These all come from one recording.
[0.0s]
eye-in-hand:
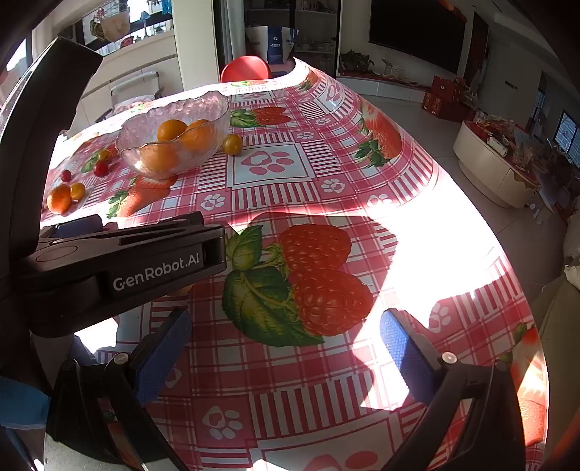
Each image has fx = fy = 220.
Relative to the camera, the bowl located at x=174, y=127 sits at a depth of 7.8 inches.
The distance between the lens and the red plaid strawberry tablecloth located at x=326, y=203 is 6.4 inches.
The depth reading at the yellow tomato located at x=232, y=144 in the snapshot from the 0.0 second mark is 7.6 inches.
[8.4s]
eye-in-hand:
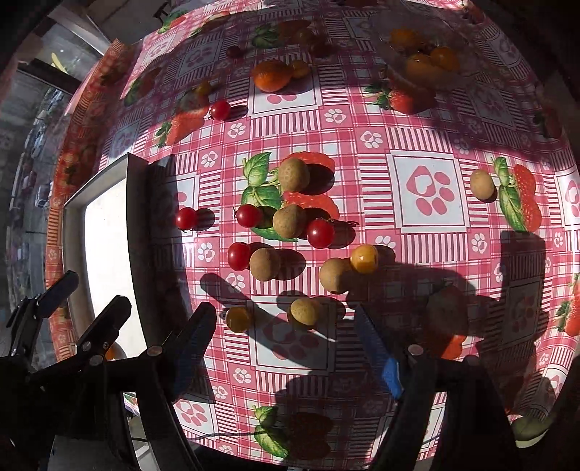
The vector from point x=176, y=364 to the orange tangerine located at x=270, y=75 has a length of 9.0 inches.
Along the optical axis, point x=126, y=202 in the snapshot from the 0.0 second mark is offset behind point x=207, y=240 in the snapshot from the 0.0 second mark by 3.1 inches.
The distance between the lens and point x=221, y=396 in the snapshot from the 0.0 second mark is 3.5 inches.
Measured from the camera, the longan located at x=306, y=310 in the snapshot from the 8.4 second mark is 6.1 inches away.
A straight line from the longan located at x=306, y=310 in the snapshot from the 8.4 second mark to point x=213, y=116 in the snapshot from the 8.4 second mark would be 8.0 inches long.
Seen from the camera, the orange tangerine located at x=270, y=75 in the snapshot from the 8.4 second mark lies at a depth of 6.4 inches.
